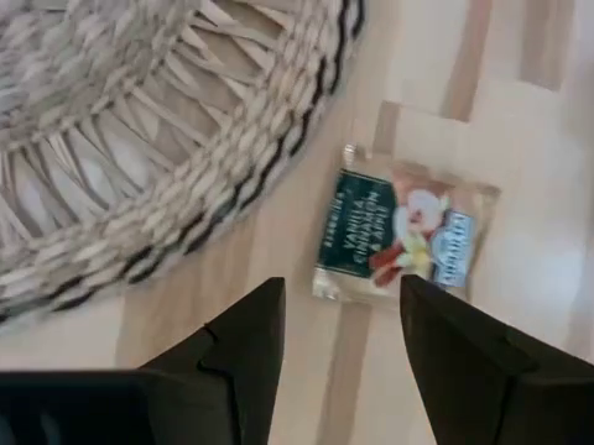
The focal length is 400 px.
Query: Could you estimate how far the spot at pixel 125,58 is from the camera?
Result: 16 centimetres
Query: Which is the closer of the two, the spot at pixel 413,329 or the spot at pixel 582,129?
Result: The spot at pixel 413,329
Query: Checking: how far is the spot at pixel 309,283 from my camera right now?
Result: 18 centimetres
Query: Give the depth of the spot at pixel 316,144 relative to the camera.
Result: 18 centimetres
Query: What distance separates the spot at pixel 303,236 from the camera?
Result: 18 centimetres
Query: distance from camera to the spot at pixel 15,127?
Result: 15 centimetres
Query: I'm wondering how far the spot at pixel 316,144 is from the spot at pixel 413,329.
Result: 10 centimetres
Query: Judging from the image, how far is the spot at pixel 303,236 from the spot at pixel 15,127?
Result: 12 centimetres
